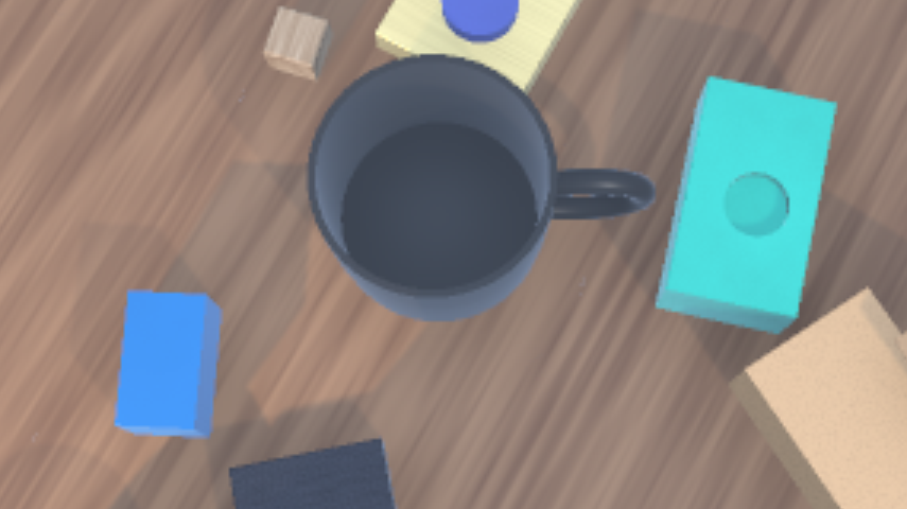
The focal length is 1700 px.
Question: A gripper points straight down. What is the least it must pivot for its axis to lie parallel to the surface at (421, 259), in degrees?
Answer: 90°

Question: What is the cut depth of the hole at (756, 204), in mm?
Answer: 6 millimetres

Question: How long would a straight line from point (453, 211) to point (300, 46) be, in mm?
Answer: 92 millimetres

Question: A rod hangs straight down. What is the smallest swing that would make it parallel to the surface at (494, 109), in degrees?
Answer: 2°

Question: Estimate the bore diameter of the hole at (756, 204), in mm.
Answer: 26 millimetres

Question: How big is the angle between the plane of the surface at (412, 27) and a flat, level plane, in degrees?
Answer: 1°

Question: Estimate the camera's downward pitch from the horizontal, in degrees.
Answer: 79°

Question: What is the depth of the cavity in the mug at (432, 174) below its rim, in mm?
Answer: 74 millimetres

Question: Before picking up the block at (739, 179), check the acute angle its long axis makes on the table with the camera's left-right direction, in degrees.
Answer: 77°

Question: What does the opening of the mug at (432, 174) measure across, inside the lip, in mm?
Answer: 87 millimetres

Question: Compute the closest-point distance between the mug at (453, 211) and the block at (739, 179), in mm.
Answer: 11 millimetres

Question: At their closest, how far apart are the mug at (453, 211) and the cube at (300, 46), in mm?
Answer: 34 millimetres

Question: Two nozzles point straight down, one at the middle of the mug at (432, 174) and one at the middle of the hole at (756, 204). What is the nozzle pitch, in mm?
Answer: 125 millimetres

